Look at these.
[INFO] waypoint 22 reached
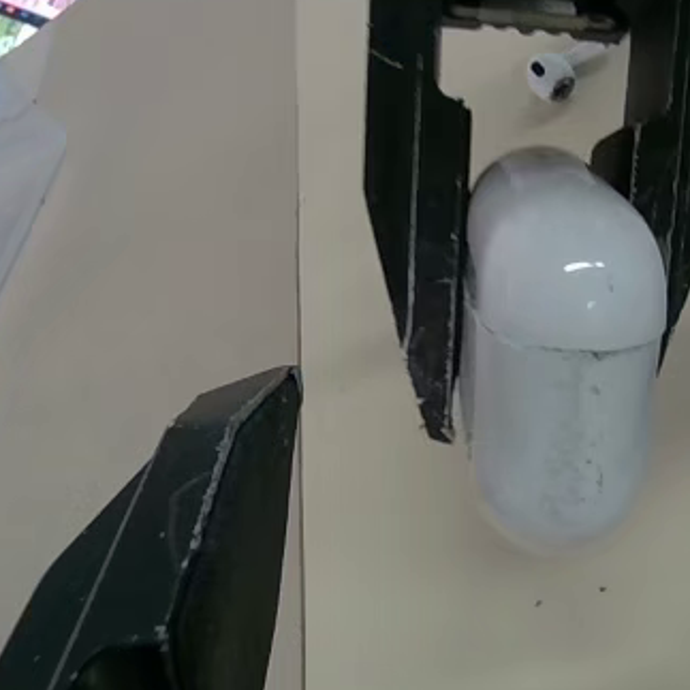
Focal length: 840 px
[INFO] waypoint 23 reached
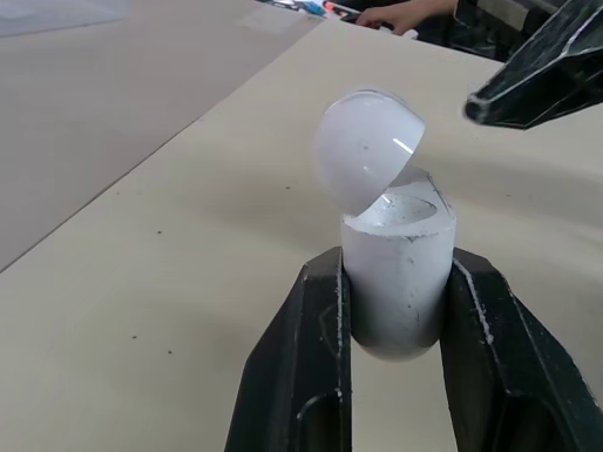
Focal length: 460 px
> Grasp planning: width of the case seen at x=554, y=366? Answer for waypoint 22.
2.5 cm
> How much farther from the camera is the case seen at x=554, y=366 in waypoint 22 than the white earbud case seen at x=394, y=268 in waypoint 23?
2.4 cm
